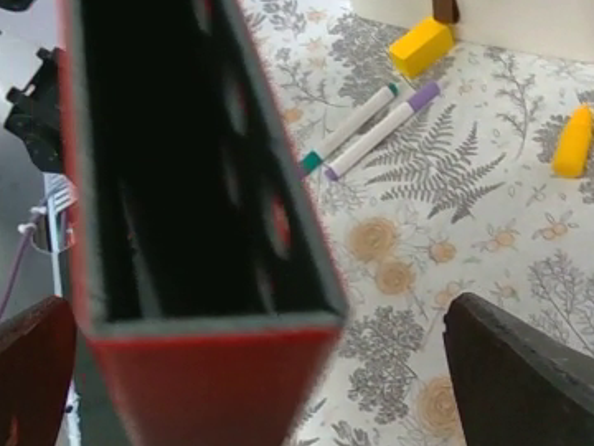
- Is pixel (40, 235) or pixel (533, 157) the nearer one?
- pixel (533, 157)
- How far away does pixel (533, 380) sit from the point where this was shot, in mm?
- 102 mm
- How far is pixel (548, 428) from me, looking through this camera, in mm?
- 97 mm
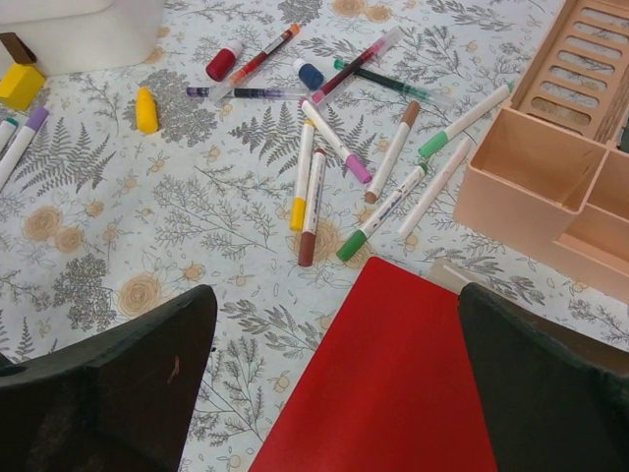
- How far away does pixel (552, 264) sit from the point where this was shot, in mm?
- 347 mm
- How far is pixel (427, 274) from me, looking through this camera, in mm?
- 368 mm
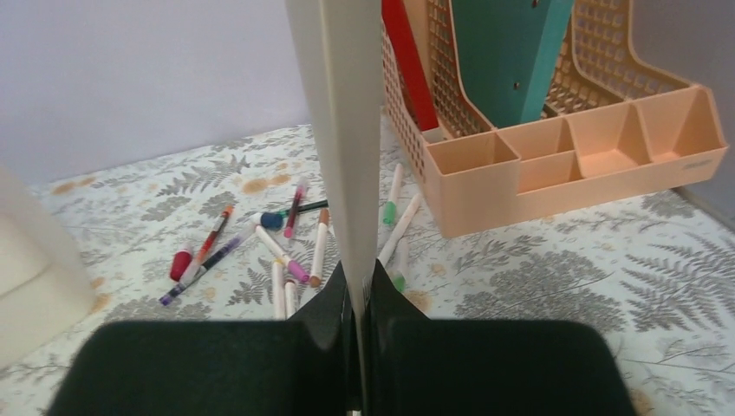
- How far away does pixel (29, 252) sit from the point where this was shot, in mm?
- 362 mm
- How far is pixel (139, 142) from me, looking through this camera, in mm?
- 686 mm
